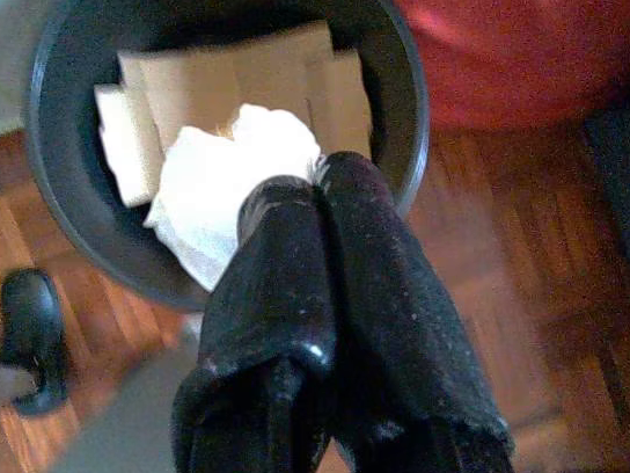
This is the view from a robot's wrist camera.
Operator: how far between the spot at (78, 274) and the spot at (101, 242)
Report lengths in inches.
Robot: The distance from the spot at (78, 274) to the spot at (101, 242) is 12.4 inches.
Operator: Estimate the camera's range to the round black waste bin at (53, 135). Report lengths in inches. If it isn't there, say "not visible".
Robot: From the viewpoint of this photo, the round black waste bin at (53, 135) is 14.2 inches away.
